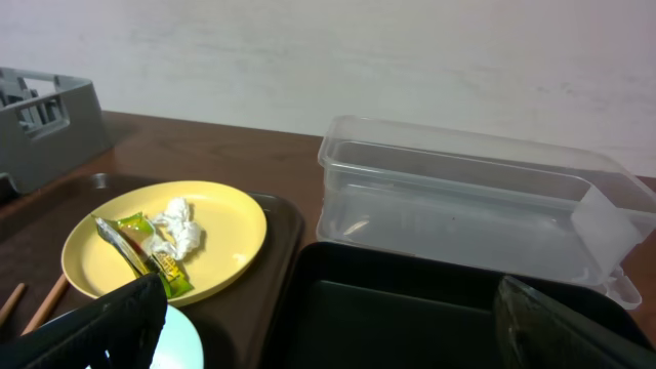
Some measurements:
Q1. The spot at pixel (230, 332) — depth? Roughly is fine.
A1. Estimated at 0.27m.

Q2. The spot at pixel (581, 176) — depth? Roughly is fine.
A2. Estimated at 0.39m.

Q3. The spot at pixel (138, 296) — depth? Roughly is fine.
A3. Estimated at 0.08m.

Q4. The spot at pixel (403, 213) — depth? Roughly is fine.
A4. Estimated at 0.35m.

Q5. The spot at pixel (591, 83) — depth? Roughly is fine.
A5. Estimated at 0.53m.

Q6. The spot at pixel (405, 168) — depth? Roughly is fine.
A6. Estimated at 0.42m.

